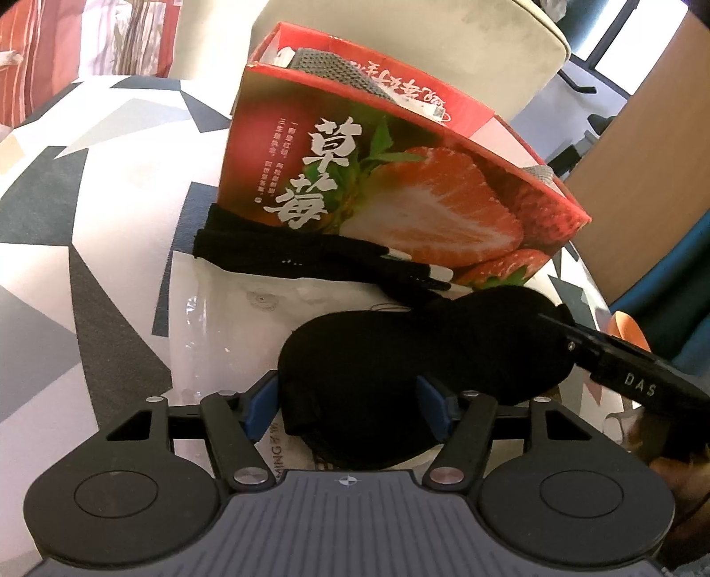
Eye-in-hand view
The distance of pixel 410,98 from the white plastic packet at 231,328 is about 0.349 m.
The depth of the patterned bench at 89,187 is 0.201 m.
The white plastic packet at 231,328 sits 0.172 m from the camera.
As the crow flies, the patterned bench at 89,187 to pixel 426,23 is 0.423 m.
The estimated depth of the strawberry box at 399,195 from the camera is 0.214 m.
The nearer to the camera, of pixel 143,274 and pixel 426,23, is pixel 143,274.
